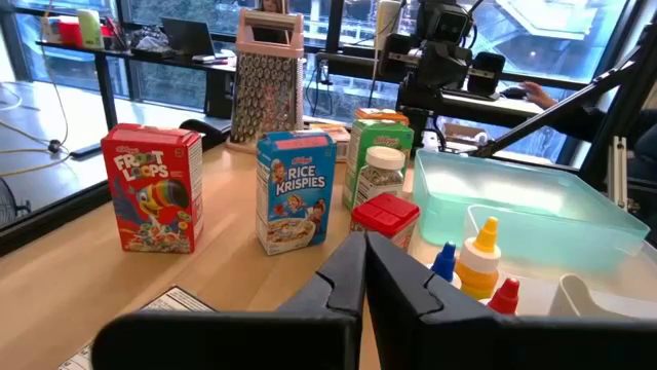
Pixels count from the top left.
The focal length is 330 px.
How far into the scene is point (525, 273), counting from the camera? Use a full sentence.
The estimated depth of point (525, 273) from the camera is 0.384m.
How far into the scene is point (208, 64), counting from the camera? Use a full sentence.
The estimated depth of point (208, 64) from the camera is 2.075m.
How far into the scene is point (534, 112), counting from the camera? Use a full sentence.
The estimated depth of point (534, 112) from the camera is 1.072m.
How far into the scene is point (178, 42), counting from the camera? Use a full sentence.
The estimated depth of point (178, 42) from the camera is 2.290m.
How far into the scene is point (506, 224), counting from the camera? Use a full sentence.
The estimated depth of point (506, 224) from the camera is 0.381m.
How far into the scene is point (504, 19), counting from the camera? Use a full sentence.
The estimated depth of point (504, 19) from the camera is 3.017m.
